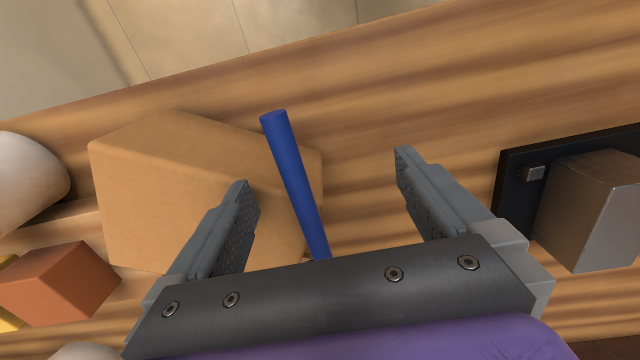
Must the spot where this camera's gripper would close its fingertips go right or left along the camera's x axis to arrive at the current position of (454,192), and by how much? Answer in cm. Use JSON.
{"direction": "right", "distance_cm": 5.2}

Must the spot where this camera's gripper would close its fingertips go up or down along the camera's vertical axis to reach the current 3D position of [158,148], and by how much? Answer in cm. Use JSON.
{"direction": "up", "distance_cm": 2.3}

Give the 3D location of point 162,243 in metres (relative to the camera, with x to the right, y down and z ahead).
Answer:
(-0.127, 0.051, 0.188)

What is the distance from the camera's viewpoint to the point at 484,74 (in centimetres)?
21.9

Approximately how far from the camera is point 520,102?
0.23m

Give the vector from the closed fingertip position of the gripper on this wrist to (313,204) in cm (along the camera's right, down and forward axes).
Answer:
(-0.6, 1.5, 0.2)

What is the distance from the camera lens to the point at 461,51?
0.21 metres

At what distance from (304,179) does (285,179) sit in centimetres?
1.2

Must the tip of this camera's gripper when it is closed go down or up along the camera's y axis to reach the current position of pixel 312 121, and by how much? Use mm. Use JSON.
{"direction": "up", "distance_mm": 62}

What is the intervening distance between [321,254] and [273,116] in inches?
4.18

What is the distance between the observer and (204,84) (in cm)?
22.1

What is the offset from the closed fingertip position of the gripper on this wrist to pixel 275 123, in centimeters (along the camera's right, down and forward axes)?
(-2.5, -3.1, -2.9)

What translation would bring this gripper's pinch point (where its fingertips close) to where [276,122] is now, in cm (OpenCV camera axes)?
(-2.5, -3.2, -3.0)

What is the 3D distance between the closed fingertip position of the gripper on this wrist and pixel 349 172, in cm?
12.1

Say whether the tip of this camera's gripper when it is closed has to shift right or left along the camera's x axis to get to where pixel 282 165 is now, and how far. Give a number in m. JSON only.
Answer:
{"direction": "left", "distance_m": 0.024}

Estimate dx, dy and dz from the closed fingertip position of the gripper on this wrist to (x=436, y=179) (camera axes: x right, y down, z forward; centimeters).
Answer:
(5.0, -0.1, -5.1)

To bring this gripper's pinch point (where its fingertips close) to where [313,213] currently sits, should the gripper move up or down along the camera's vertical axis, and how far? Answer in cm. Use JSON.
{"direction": "down", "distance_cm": 2.2}

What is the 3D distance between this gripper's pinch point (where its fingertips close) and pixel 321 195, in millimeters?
27

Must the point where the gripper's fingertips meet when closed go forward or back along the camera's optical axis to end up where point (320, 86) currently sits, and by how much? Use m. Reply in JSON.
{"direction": "forward", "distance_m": 0.069}
